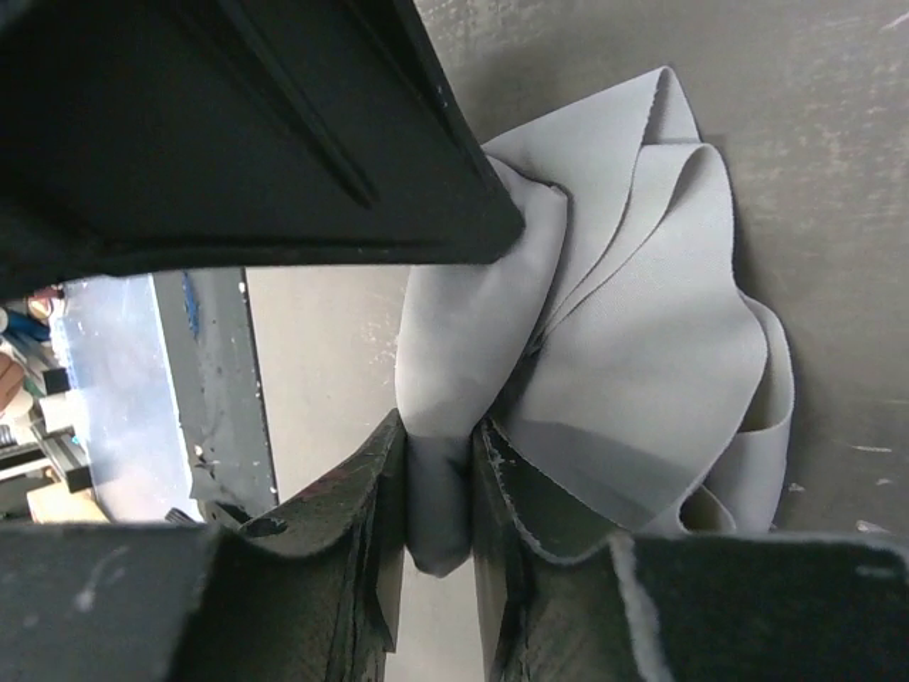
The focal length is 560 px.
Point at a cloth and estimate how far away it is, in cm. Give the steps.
Pixel: (617, 348)
Edges: (399, 342), (741, 295)
Span in pixels = sqrt((741 - 399)**2 + (342 - 295)**2) = 345 px
Actual span ~ 7.1 cm
Distance from the camera = focal length * actual span / span in pixels = 560 * 7.1 / 345 = 11.5 cm
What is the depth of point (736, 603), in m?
0.03
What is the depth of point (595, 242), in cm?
11.4
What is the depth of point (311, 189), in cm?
8.7
